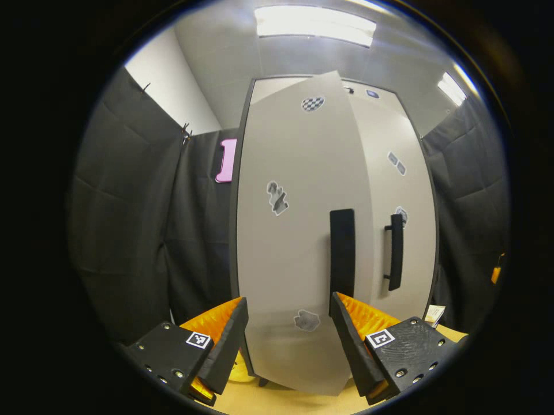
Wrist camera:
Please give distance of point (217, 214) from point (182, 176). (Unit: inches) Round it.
17 in
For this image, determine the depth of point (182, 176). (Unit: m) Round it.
1.16 m
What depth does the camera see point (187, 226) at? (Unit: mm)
1090 mm
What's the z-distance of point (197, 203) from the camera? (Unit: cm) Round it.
112 cm
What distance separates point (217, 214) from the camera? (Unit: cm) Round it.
110 cm
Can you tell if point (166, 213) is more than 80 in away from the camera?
no
